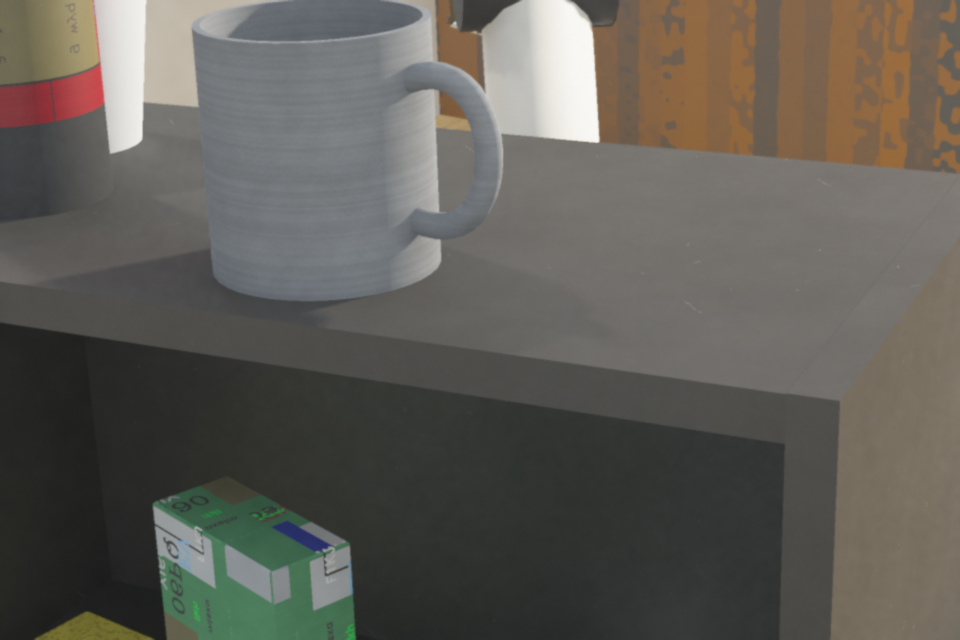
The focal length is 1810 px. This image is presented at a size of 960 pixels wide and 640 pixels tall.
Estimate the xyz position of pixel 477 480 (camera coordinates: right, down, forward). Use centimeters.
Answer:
(-0.1, 8.4, 94.6)

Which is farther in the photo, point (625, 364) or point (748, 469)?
point (748, 469)

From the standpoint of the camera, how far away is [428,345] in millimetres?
615

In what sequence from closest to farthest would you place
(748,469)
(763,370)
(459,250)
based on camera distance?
(763,370) < (459,250) < (748,469)

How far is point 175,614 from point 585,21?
2.103 ft

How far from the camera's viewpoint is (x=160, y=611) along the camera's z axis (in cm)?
104.8

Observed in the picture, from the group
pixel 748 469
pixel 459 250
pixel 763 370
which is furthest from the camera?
pixel 748 469

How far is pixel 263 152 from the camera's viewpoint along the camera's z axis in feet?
2.11

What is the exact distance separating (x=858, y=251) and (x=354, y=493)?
381 millimetres

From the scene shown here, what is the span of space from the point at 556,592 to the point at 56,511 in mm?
294

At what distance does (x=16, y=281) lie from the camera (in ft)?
2.27

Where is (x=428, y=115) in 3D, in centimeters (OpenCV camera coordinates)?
(-1.9, -7.5, 66.7)

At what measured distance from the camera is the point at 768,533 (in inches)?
34.72

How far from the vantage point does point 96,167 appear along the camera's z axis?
2.574ft

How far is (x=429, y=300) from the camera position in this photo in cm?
65.5

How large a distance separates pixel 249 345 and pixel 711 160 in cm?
26.6

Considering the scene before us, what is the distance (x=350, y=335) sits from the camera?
628mm

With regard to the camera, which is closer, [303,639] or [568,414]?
[303,639]

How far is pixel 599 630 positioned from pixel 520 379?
1.219 ft

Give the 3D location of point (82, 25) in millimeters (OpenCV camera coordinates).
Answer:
(-167, -124, 764)

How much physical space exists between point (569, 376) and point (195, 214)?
236 millimetres

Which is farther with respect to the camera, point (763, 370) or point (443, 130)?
point (443, 130)

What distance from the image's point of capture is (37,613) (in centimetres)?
102.5
